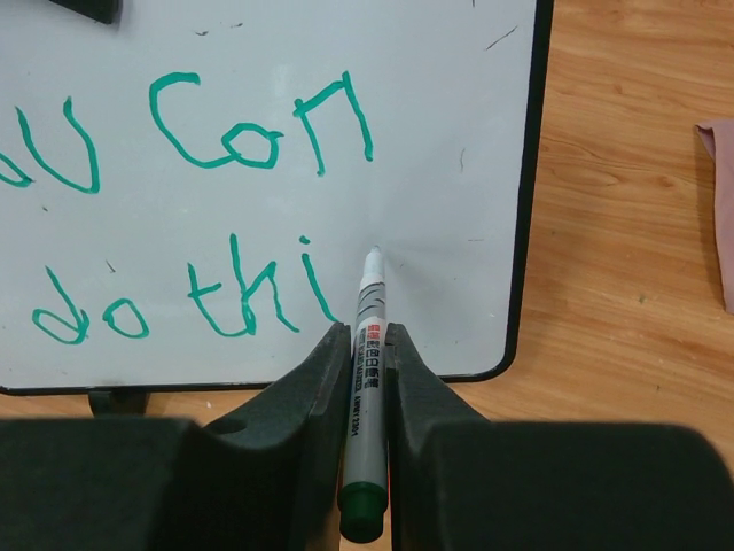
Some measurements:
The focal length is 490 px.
**How far is pixel (112, 278) from pixel (344, 484)?
(1) 18.6 cm
(2) 3.9 cm
(3) 1.8 cm
(4) 8.5 cm**
(1)

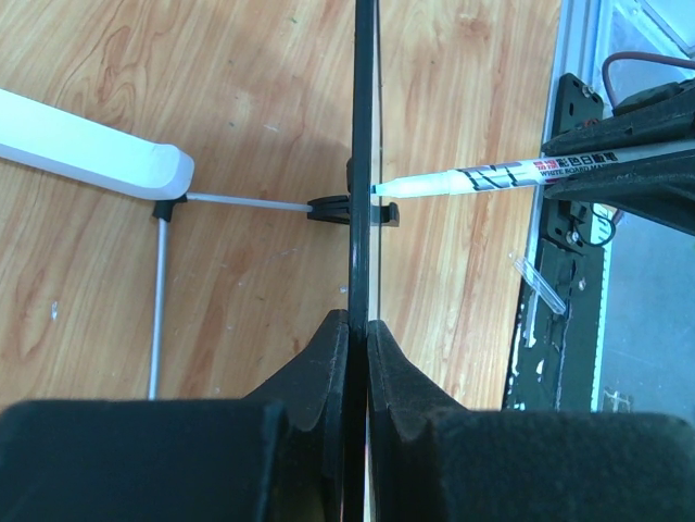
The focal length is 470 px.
**How far is pixel (168, 382) from pixel (40, 183)?
(1) 2.3 cm
(2) 7.4 cm
(3) 4.1 cm
(4) 13.3 cm**
(4)

